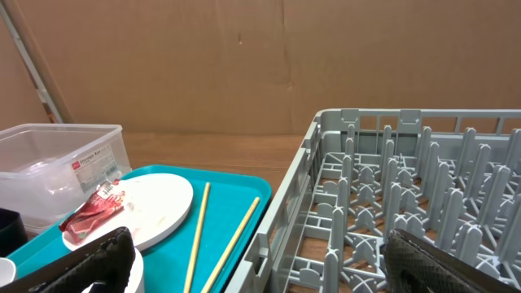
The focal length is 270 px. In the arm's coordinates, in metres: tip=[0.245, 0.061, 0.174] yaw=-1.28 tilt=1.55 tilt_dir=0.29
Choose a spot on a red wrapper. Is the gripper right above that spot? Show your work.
Red wrapper: pixel (102, 207)
Spot straight below the gripper: below the picture
Offset right in the picture ≈ -0.264 m
Offset up in the picture ≈ 0.252 m
Picture right, in the arm's axes = (cos(yaw), sin(yaw)) = (cos(-1.28), sin(-1.28)) = (0.287, -0.958)
Picture up, in the arm's axes = (-sin(yaw), cos(yaw)) = (0.958, 0.287)
Move = offset right × picture right + offset up × picture up = -0.264 × (0.287, -0.958) + 0.252 × (0.958, 0.287) = (0.166, 0.325) m
Goal = tip + move = (0.245, 0.061) + (0.166, 0.325) = (0.411, 0.386) m
Length of the move = √(0.166² + 0.325²) = 0.365 m
Lined up (within 0.02 m)? 0.365 ≥ 0.02, so no
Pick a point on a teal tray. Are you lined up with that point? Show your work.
Teal tray: pixel (236, 188)
Spot straight below the gripper: below the picture
Offset right in the picture ≈ -0.061 m
Offset up in the picture ≈ 0.306 m
Picture right, in the arm's axes = (cos(yaw), sin(yaw)) = (cos(-1.28), sin(-1.28)) = (0.287, -0.958)
Picture up, in the arm's axes = (-sin(yaw), cos(yaw)) = (0.958, 0.287)
Move = offset right × picture right + offset up × picture up = -0.061 × (0.287, -0.958) + 0.306 × (0.958, 0.287) = (0.276, 0.146) m
Goal = tip + move = (0.245, 0.061) + (0.276, 0.146) = (0.521, 0.207) m
Length of the move = √(0.276² + 0.146²) = 0.312 m
Lined up (within 0.02 m)? 0.312 ≥ 0.02, so no
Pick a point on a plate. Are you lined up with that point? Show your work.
Plate: pixel (159, 192)
Spot straight below the gripper: below the picture
Offset right in the picture ≈ -0.192 m
Offset up in the picture ≈ 0.303 m
Picture right, in the arm's axes = (cos(yaw), sin(yaw)) = (cos(-1.28), sin(-1.28)) = (0.287, -0.958)
Picture up, in the arm's axes = (-sin(yaw), cos(yaw)) = (0.958, 0.287)
Move = offset right × picture right + offset up × picture up = -0.192 × (0.287, -0.958) + 0.303 × (0.958, 0.287) = (0.235, 0.271) m
Goal = tip + move = (0.245, 0.061) + (0.235, 0.271) = (0.480, 0.332) m
Length of the move = √(0.235² + 0.271²) = 0.359 m
Lined up (within 0.02 m)? 0.359 ≥ 0.02, so no
